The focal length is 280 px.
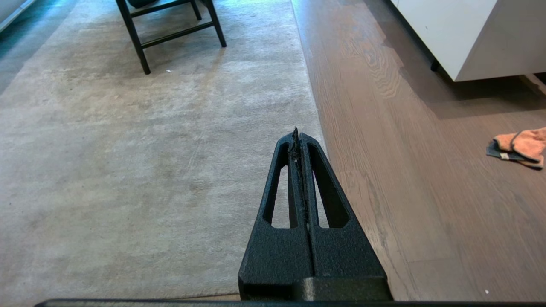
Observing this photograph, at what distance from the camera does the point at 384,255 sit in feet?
2.380

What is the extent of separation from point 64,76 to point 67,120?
1.216ft

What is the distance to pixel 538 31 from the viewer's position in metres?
0.827

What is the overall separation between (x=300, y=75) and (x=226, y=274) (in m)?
0.871

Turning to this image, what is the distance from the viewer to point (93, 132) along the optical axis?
1.090 m

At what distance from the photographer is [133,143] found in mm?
1041

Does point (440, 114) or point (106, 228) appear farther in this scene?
point (440, 114)

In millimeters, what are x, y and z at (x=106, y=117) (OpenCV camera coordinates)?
(-691, -177, 1141)

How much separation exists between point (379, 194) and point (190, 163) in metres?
0.630

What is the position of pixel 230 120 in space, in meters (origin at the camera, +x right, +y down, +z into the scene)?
(-0.163, -0.154, 1.075)

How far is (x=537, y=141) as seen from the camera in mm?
851

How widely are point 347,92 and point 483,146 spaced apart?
0.509 metres

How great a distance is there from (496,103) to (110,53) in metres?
1.796

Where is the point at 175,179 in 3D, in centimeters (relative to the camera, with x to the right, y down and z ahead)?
(-32.7, 6.6, 92.4)

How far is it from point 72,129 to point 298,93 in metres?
0.930

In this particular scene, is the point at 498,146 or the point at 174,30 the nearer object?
the point at 498,146

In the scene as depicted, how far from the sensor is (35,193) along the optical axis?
93.4cm

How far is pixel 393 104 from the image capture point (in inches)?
41.93

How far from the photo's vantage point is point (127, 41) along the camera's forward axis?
1511 millimetres

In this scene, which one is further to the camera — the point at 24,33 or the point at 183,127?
the point at 24,33

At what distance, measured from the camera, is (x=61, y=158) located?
1.021 metres

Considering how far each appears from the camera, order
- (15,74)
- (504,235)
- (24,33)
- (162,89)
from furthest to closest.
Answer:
(24,33) > (15,74) > (162,89) > (504,235)

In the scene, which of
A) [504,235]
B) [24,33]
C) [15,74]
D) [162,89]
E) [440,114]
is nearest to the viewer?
[504,235]
